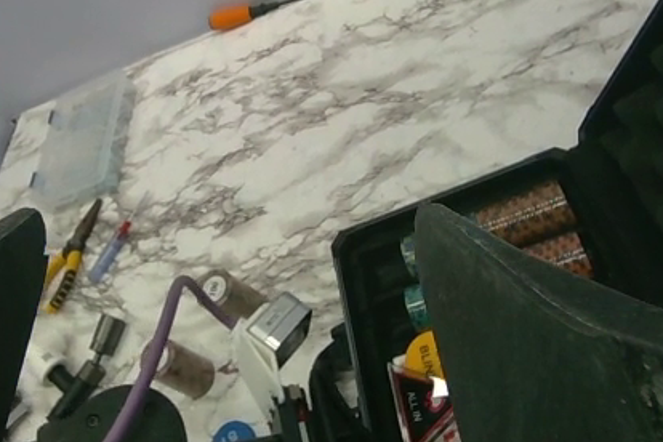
Side offset from my fingertips to the black case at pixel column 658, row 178? (in cm) No need to be exact. Say it as you would aloud.
Right: twenty-eight centimetres

With 20 centimetres more along my pointing direction, would I still be short of the black case? True or false?
False

